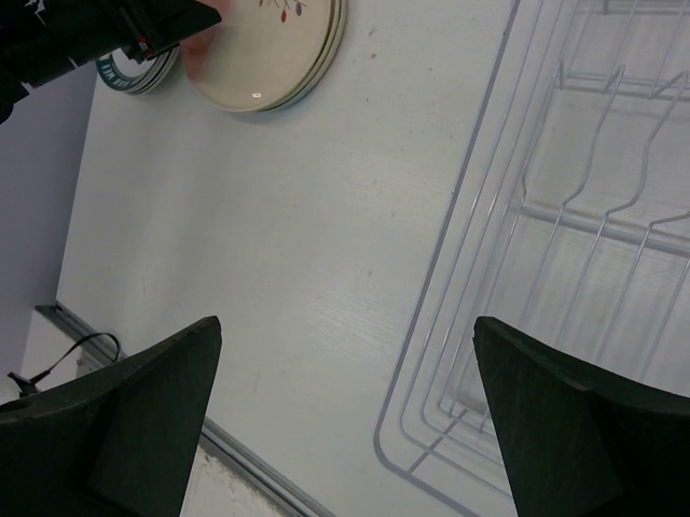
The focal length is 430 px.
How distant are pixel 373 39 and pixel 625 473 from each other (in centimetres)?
47.0

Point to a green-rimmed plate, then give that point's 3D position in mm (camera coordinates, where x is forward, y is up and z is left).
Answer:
[135, 75], at (640, 283, 328)

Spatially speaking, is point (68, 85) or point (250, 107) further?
point (68, 85)

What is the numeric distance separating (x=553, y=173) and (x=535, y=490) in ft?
1.024

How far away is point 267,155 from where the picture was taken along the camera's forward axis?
1.721 feet

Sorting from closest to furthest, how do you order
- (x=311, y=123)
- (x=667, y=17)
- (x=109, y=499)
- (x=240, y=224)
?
1. (x=109, y=499)
2. (x=667, y=17)
3. (x=311, y=123)
4. (x=240, y=224)

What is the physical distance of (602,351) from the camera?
0.331 metres

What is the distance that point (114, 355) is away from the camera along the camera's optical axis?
0.686 meters

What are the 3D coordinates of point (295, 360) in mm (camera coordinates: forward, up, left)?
(493, -115, 63)

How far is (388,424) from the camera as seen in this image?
428 millimetres

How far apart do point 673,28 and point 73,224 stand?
0.886 m

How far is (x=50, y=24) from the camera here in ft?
1.329

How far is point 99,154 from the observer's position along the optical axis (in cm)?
73.0

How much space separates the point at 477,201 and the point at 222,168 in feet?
1.131

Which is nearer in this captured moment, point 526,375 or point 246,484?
point 526,375

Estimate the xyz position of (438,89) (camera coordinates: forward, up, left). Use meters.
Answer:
(0.412, 0.167, -0.085)

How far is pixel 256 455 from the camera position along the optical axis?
20.52 inches

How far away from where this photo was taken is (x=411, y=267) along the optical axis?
421 millimetres
